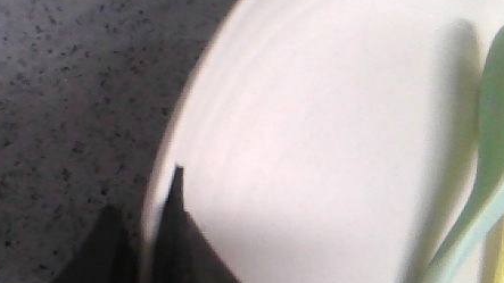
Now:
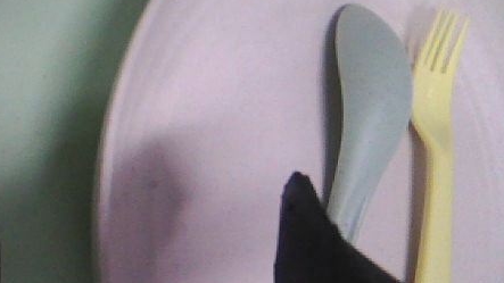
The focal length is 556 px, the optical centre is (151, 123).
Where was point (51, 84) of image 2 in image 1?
out of view
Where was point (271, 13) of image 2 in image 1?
out of view
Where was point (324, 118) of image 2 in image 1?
out of view
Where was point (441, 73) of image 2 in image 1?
out of view
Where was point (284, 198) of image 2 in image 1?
on the gripper
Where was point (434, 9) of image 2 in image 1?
out of view
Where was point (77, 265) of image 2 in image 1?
out of view
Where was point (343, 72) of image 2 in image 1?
out of view
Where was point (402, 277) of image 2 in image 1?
out of view
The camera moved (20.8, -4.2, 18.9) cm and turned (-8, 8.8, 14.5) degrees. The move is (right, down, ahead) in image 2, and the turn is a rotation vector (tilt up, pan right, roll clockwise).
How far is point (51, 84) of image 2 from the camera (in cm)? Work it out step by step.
Match in image 1: out of view, so can't triangulate
Depth ≈ 15.2 cm
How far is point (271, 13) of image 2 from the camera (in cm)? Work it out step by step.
Match in image 1: out of view, so can't triangulate
Depth ≈ 18.6 cm
